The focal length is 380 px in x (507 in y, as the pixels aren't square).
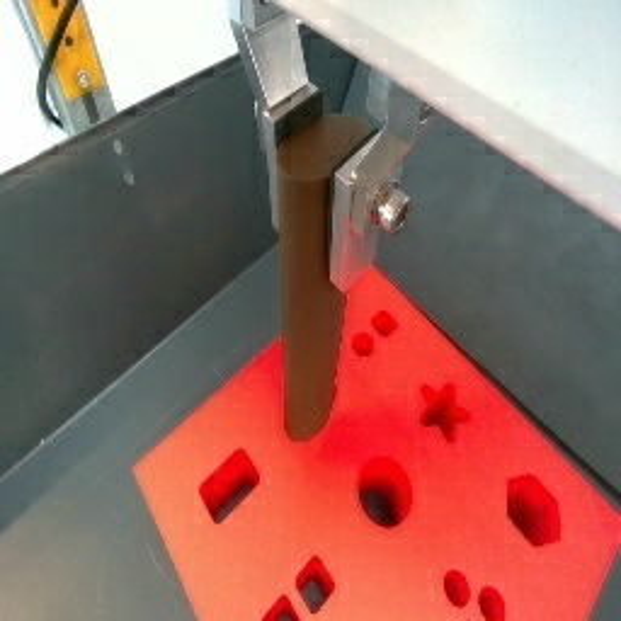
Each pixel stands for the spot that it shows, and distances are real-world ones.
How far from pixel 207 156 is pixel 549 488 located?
325 mm

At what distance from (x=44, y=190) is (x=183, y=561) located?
208 mm

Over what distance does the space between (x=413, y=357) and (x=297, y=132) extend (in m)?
0.205

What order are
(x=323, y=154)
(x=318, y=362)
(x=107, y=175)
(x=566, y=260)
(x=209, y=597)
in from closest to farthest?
(x=323, y=154), (x=318, y=362), (x=209, y=597), (x=107, y=175), (x=566, y=260)

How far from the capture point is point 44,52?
28.1 cm

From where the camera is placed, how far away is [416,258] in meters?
0.380

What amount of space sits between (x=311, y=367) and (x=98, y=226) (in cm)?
20.5

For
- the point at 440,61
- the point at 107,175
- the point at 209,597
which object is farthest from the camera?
the point at 107,175

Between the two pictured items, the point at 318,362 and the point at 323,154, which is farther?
the point at 318,362

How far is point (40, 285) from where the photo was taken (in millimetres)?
274

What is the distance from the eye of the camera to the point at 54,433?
312 mm

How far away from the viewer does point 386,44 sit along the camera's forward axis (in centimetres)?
7.8

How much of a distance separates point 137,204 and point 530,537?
34.8 cm

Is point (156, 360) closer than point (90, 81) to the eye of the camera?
No

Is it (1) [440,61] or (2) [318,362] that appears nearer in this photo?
(1) [440,61]

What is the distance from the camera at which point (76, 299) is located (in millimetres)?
295

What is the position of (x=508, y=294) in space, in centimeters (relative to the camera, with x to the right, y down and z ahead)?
(18.1, -1.0, 33.3)

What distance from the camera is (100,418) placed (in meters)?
0.321

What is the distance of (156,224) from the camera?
1.062 feet

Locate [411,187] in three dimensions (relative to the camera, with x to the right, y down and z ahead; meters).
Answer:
(0.109, -0.093, 0.381)

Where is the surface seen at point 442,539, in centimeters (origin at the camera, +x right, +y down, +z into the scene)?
(8.6, 10.6, 23.2)

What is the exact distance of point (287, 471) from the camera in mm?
251

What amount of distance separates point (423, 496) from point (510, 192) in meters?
0.216
